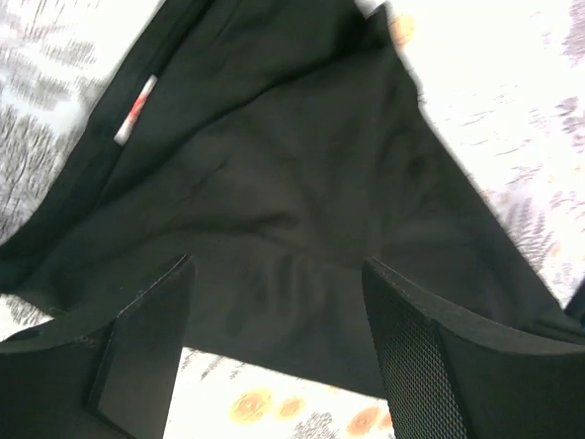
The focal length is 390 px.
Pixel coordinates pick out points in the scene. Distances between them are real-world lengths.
Query: Distance from the point at (417, 153) to the point at (143, 161)? Tell me briefly.
Result: Estimated: 168 mm.
Query: Is the point at (143, 161) at less than 400 mm from the camera?
Result: Yes.
Query: Work out how far the point at (564, 52) is from the camera's viewpoint. Tell me briefly.
Result: Estimated at 298 mm.
Query: Give me the depth of the point at (294, 417). Tell me briefly.
Result: About 323 mm from the camera.
Query: What depth would a depth sensor at the camera report for the point at (279, 235)? Tell me briefly.
Result: Roughly 228 mm.
